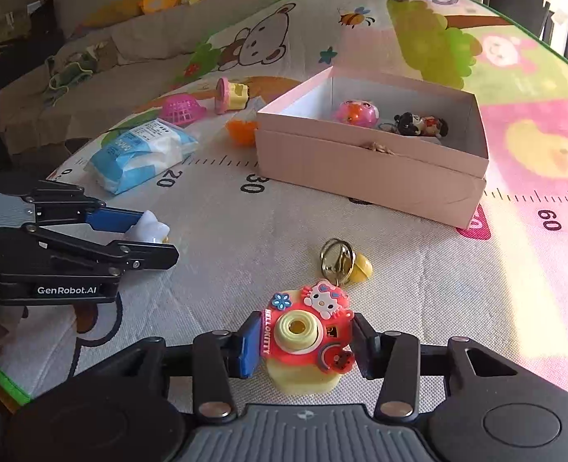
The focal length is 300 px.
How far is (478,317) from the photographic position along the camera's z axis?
173mm

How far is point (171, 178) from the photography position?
0.320 metres

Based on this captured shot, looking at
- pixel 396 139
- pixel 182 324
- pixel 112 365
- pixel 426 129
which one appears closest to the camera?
pixel 112 365

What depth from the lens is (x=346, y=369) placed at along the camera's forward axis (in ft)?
0.377

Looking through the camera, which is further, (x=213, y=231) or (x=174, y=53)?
(x=174, y=53)

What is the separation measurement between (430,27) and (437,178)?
1.457 feet

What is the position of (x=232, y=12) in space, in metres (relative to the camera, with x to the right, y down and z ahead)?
(-0.248, -0.987, 1.127)

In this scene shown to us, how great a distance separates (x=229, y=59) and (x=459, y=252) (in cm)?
81.2

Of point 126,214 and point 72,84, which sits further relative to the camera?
point 72,84

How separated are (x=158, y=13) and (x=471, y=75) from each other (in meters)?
1.584

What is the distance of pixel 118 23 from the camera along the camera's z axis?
1343 millimetres

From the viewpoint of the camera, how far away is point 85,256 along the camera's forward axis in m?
0.145

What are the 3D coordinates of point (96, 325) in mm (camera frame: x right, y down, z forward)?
(-140, 67, 189)

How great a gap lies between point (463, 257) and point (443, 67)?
1.302 feet

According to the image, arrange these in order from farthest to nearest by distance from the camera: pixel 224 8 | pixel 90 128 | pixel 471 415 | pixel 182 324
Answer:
pixel 224 8 → pixel 90 128 → pixel 182 324 → pixel 471 415

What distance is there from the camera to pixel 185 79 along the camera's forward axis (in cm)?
81.9

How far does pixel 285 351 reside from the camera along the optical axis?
0.121 meters

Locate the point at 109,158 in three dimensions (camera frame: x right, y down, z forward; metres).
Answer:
(-0.192, -0.081, 0.292)

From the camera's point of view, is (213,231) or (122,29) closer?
(213,231)

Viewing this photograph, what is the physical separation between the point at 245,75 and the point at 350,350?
693 millimetres

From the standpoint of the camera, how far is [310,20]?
610 millimetres

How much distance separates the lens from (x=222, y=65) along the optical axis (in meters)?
0.785

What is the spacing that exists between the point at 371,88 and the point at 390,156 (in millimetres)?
204
